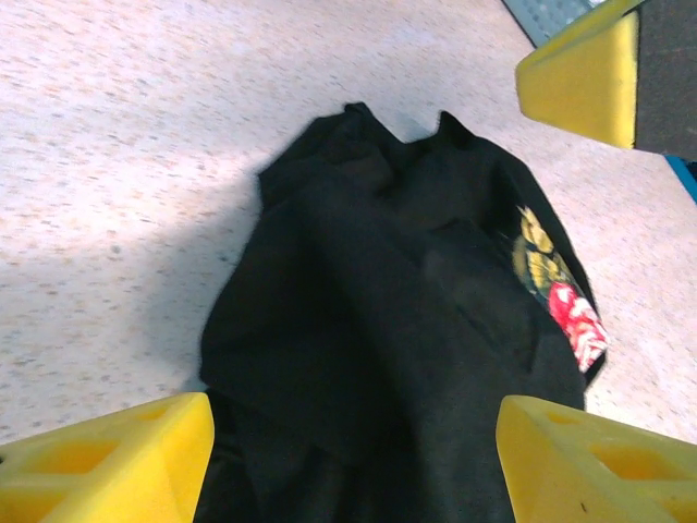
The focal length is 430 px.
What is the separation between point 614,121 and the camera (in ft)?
0.38

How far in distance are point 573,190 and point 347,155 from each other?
31.4 centimetres

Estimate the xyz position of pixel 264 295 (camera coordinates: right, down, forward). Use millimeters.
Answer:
(-43, 18, 215)

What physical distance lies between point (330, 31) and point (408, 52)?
93 mm

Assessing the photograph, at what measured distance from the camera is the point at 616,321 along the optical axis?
16.16 inches

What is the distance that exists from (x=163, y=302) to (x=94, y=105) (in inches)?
6.07

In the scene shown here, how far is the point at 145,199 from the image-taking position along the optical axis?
28.0 cm

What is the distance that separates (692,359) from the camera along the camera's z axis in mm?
432

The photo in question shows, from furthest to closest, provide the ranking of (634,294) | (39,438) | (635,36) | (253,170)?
(634,294)
(253,170)
(635,36)
(39,438)

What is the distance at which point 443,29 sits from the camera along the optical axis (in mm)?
518

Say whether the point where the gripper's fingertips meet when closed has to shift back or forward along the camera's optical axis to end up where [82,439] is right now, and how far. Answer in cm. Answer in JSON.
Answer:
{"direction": "back", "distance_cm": 2.2}

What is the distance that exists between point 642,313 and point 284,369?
407 millimetres

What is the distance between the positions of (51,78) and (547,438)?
36.0 centimetres

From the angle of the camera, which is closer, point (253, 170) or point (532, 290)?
point (532, 290)

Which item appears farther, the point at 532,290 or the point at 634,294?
the point at 634,294

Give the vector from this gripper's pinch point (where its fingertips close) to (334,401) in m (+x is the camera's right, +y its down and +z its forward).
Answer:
(-0.007, 0.028, 0.094)

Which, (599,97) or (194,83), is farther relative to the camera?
(194,83)

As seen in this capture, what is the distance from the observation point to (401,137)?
40.3 cm

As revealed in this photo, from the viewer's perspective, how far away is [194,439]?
85mm

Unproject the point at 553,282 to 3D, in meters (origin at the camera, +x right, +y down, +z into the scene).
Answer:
(0.141, 0.015, 0.290)

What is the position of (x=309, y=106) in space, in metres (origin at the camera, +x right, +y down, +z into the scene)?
(-0.034, -0.137, 0.374)

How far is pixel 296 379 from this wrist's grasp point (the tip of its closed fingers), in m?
0.10

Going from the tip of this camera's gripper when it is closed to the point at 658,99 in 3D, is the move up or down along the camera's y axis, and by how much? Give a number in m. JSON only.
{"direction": "up", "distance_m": 0.077}

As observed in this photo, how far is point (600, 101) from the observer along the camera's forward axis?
0.387 ft

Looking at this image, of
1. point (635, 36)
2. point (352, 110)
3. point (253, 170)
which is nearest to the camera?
point (635, 36)

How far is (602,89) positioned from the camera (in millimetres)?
116

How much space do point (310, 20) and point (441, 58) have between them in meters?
0.16
